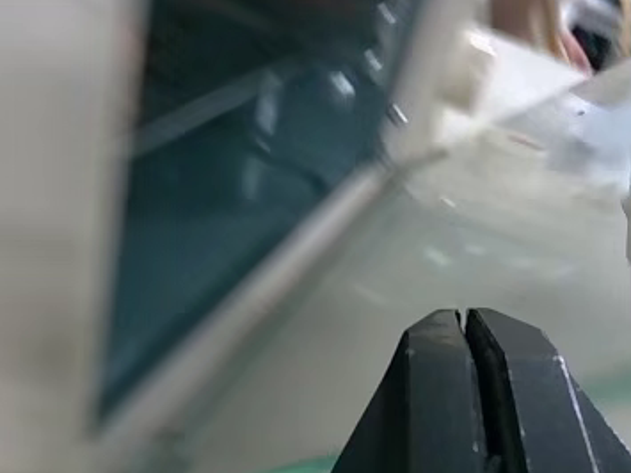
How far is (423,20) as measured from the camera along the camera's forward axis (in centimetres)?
33.4

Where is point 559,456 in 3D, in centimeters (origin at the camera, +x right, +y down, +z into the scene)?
(2.2, 2.0, 6.1)

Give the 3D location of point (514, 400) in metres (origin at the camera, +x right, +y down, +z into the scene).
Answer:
(0.020, 0.016, 0.066)

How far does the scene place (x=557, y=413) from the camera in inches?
2.57

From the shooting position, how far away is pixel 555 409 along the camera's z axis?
0.065m

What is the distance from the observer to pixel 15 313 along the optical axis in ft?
0.355

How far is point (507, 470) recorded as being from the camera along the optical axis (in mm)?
62

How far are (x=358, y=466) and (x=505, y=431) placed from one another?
0.048ft

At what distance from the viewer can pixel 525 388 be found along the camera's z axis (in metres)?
0.068

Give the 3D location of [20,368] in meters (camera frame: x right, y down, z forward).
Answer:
(-0.045, 0.021, 0.114)

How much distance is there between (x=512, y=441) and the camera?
6.3cm

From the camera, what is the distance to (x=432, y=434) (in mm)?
64

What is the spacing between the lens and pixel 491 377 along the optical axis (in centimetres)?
7.2
